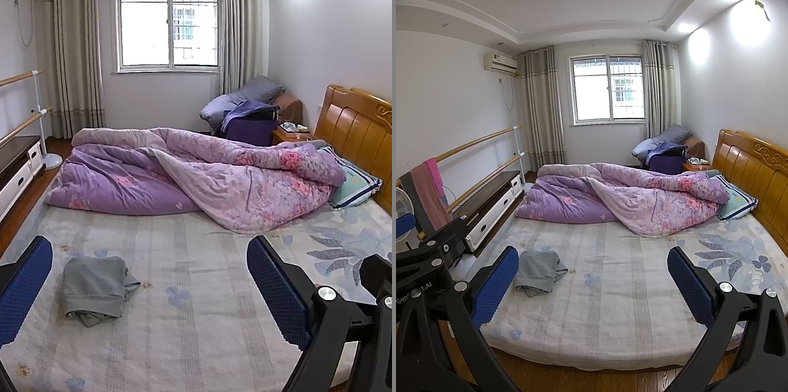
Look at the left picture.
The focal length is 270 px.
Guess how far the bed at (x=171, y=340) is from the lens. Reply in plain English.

The bed at (x=171, y=340) sits about 0.75 metres away.

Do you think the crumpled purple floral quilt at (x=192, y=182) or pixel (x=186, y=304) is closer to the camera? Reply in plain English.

Looks like pixel (x=186, y=304).

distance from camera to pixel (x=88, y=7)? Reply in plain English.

Roughly 2.52 metres from the viewpoint.

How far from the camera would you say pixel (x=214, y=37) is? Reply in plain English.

It's about 3.20 metres away.

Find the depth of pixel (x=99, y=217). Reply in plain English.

About 1.22 metres from the camera.

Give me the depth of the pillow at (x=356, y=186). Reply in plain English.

Close to 1.46 metres.

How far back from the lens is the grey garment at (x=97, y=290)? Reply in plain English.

That's 0.81 metres.

